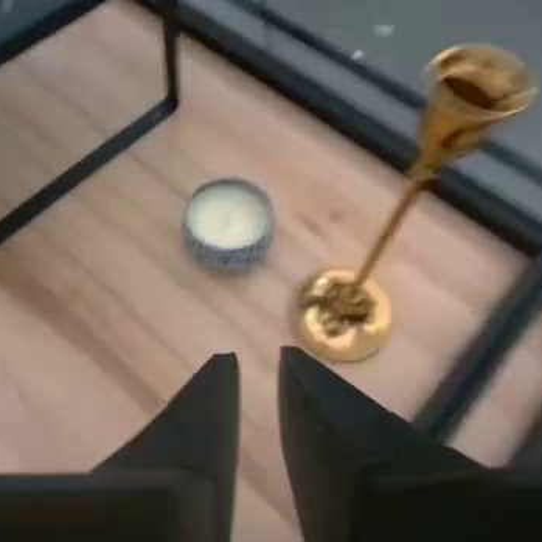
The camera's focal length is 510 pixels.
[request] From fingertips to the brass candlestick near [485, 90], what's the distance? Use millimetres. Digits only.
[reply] 133
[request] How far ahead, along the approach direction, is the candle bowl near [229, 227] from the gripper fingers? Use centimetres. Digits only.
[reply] 23.2
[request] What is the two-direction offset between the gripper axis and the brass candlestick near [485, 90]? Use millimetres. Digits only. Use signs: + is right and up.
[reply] [83, 57]
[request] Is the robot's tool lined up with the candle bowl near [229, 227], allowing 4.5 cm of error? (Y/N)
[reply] Y
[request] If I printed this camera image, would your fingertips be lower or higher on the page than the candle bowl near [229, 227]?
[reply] lower
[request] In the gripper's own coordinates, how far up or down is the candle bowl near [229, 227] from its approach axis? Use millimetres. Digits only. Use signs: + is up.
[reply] -28
